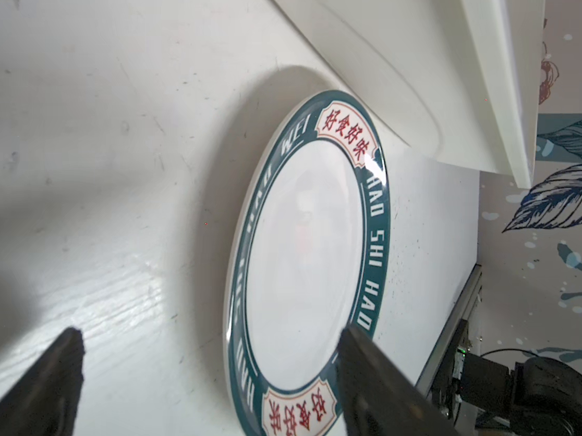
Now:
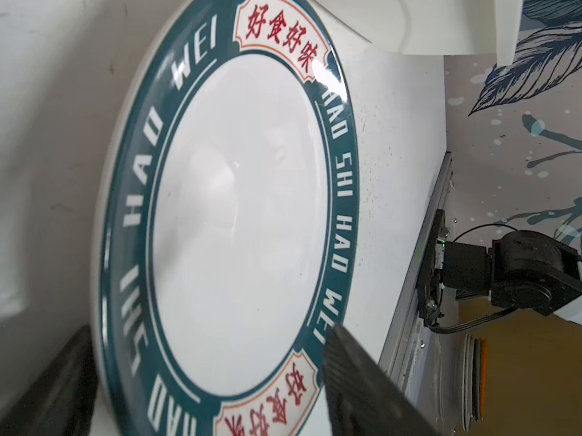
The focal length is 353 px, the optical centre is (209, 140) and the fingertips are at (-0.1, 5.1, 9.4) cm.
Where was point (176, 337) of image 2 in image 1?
[251, 321]
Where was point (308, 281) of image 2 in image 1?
[337, 325]
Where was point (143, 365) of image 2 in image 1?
[237, 324]
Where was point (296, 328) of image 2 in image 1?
[323, 361]
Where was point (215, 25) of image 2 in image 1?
[308, 119]
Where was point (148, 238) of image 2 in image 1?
[250, 244]
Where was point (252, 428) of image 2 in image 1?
[285, 419]
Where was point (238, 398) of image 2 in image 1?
[278, 391]
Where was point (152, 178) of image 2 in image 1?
[259, 207]
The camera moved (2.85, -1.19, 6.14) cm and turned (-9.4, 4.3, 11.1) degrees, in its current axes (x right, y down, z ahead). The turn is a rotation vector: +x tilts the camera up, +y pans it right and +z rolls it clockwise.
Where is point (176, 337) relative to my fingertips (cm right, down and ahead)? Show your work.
Match in image 1: (251, 321)
Lens distortion: small
Corrected for the turn = (251, 321) rotated by (9.4, -4.3, -11.1) degrees = (249, 244)
Shift in y = 244 - 337 = -93 px
Pixels from centre = 244 - 140 = 104 px
Depth = (focal length * move down - pixels from centre * move ahead) / shift = (353 * (-1.19) - 104 * 6.14) / (-93) = (-420.07 - 638.56) / (-93) = -1058.63 / (-93) = 11.4 cm
Right of the camera ≈ -1.1 cm
Down from the camera ≈ 5.9 cm
From the fingertips = (right, down, depth) - fingertips = (-1.1, 5.9, 11.4) - (-0.1, 5.1, 9.4) = (-1.0, 0.8, 2.0) cm
If I closed now, would that point be between the fingertips? maybe
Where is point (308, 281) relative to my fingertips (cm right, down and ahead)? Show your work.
Match in image 1: (337, 325)
Lens distortion: small
Corrected for the turn = (337, 325) rotated by (9.4, -4.3, -11.1) degrees = (326, 231)
Shift in y = 231 - 281 = -50 px
Pixels from centre = 231 - 140 = 91 px
Depth = (focal length * move down - pixels from centre * move ahead) / shift = (353 * (-1.19) - 91 * 6.14) / (-50) = (-420.07 - 558.74) / (-50) = -978.81 / (-50) = 19.6 cm
Right of the camera ≈ 5.5 cm
Down from the camera ≈ 7.3 cm
From the fingertips = (right, down, depth) - fingertips = (5.5, 7.3, 19.6) - (-0.1, 5.1, 9.4) = (5.6, 2.2, 10.2) cm
If I closed now, would that point be between the fingertips? no
